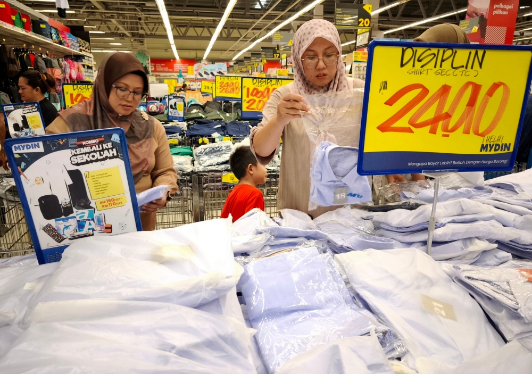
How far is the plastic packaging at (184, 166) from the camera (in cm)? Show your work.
Endpoints: (173, 166), (193, 166)
Actual size ~ 19.6 cm
Apparent size = 193 - 173 = 20 px
Focal length ~ 330 px
Distance from the camera = focal length * actual size / apparent size = 330 * 19.6 / 20 = 323.4 cm
